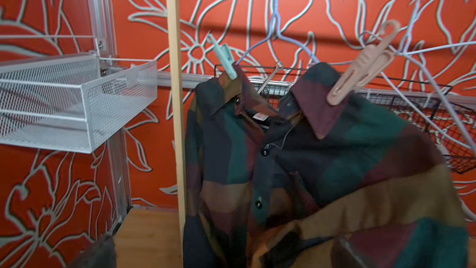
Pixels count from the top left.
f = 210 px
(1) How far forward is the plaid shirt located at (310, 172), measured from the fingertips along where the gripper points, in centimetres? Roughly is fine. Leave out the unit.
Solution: 14
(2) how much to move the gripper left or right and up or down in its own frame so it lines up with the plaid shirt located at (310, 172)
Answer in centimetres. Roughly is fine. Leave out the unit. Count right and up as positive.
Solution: [+10, -7]
